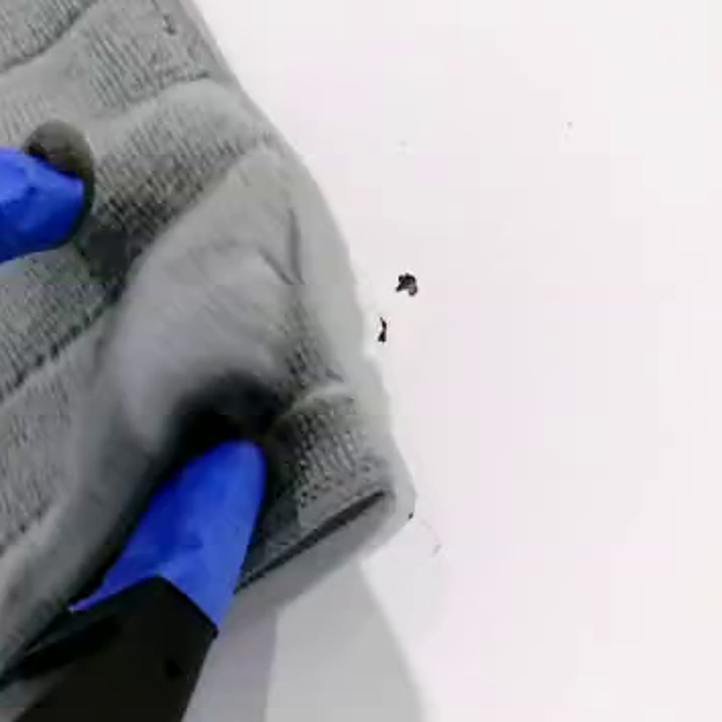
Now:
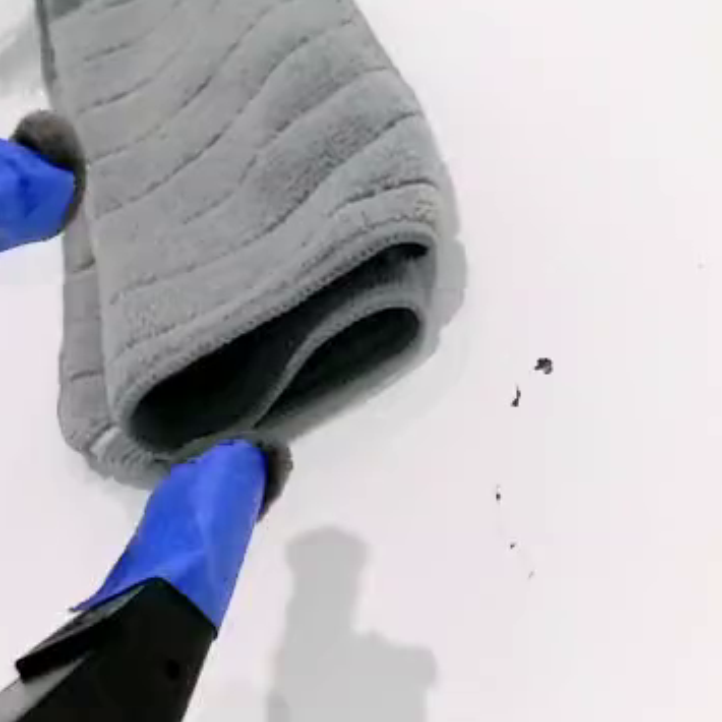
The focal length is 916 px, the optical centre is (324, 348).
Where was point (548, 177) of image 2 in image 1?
[417, 127]
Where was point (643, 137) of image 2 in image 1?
[521, 62]
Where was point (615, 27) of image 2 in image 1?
out of view
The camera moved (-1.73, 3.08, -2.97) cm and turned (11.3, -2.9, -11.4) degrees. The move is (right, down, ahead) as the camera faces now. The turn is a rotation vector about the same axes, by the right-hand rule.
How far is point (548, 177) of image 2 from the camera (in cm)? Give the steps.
Same point in image 1: (417, 127)
Lens distortion: small
Corrected for the turn = (417, 127) rotated by (-11.3, 2.9, 11.4) degrees = (485, 336)
Disparity in y = 336 − 177 = 159 px
Pixels from centre = 336 − 348 = -12 px
Depth = (focal length × move down − pixels from centre × move ahead) / disparity = (916 × 3.08 − (-12) × (-2.97)) / 159 = (2821.28 − 35.64) / 159 = 2785.64 / 159 = 17.5 cm
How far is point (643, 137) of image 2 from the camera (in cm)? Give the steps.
Same point in image 1: (521, 62)
Lens distortion: small
Corrected for the turn = (521, 62) rotated by (-11.3, 2.9, 11.4) degrees = (596, 295)
Disparity in y = 295 − 137 = 158 px
Pixels from centre = 295 − 348 = -53 px
Depth = (focal length × move down − pixels from centre × move ahead) / disparity = (916 × 3.08 − (-53) × (-2.97)) / 158 = (2821.28 − 157.41) / 158 = 2663.87 / 158 = 16.9 cm
